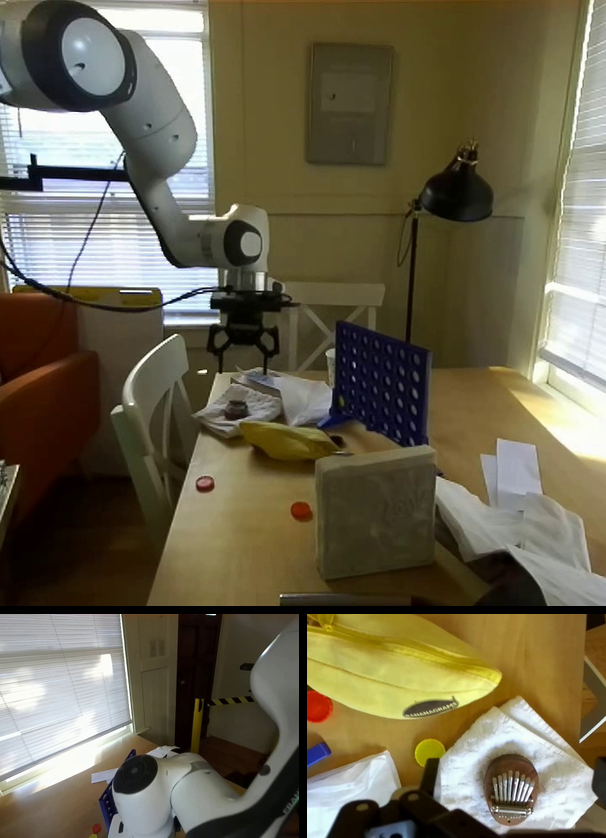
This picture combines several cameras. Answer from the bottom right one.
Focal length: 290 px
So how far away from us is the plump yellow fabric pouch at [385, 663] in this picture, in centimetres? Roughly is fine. 24
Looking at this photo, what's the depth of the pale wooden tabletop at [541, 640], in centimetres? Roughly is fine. 28
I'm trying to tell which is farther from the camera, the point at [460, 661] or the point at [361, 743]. point at [361, 743]
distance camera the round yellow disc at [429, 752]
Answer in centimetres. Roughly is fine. 30
